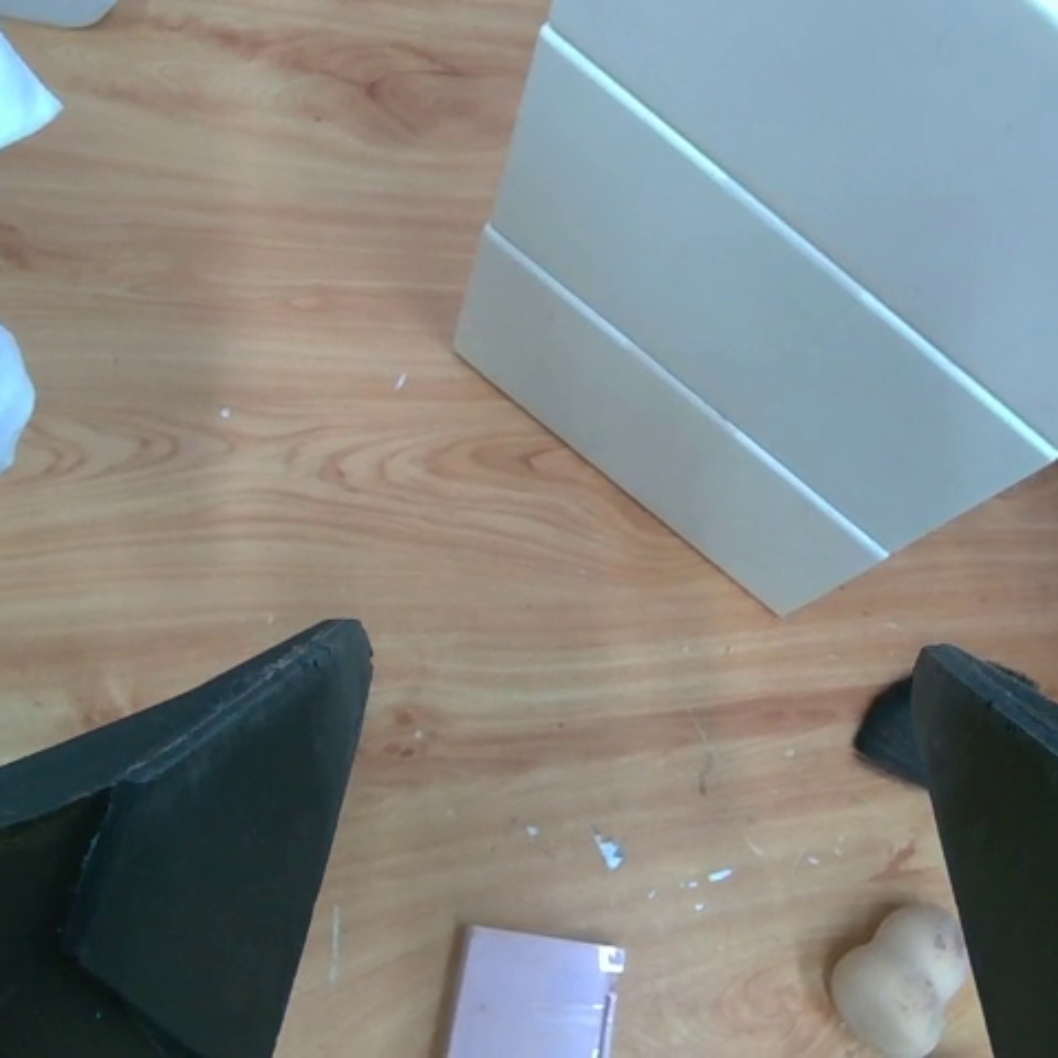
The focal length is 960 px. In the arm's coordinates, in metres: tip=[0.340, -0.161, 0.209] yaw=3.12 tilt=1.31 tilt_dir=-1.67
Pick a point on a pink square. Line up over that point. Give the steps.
Pink square: at (536, 997)
Going straight down, the gripper lands at: (461, 819)
Gap right in the image ~ 0.027 m
Gap up in the image ~ -0.053 m
Image right, in the arm's axes = (cos(yaw), sin(yaw)) = (cos(3.12), sin(3.12)) = (-1.000, 0.022)
Image up, in the arm's axes = (-sin(yaw), cos(yaw)) = (-0.022, -1.000)
Move = gap right * image right + gap up * image up = 0.027 * (-1.000, 0.022) + (-0.053) * (-0.022, -1.000) = (-0.026, 0.054) m
Goal = tip + move = (0.340, -0.161) + (-0.026, 0.054) = (0.314, -0.107) m
Distance to move = sqrt((-0.026)**2 + 0.054**2) = 0.060 m
Already lined up (within 0.02 m)? 0.060 >= 0.02, so no
